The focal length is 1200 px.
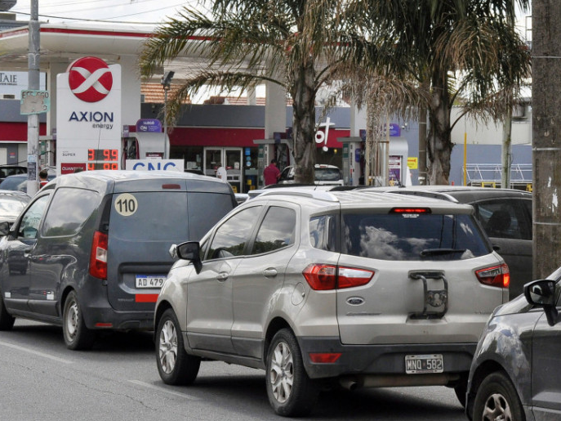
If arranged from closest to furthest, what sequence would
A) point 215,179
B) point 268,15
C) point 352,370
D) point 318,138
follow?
point 352,370 < point 215,179 < point 268,15 < point 318,138

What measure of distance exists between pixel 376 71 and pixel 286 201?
11483 mm

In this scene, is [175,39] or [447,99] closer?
[447,99]

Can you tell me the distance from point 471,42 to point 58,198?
747 centimetres

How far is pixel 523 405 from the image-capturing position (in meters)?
6.99

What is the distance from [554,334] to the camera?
675 cm

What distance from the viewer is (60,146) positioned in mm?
21334

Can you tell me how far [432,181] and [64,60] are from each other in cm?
2781

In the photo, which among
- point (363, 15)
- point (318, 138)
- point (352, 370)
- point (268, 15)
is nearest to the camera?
point (352, 370)

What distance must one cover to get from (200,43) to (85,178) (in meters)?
12.1

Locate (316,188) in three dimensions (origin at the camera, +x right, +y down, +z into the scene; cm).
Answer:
(32, -19, 1062)

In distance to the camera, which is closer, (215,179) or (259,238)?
(259,238)

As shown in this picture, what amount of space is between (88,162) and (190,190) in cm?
899

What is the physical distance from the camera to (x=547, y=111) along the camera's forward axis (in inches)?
456

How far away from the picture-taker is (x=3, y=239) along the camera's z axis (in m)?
15.3

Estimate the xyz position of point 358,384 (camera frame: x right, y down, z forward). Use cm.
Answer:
(57, 128, 890)

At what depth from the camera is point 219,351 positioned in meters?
10.1

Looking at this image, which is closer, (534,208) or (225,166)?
(534,208)

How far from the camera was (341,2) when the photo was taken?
1876cm

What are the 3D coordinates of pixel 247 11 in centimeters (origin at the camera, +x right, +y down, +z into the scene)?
(-65, -395, 2400)

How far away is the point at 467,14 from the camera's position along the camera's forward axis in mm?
19209

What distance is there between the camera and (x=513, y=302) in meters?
7.43

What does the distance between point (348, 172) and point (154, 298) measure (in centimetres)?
2943
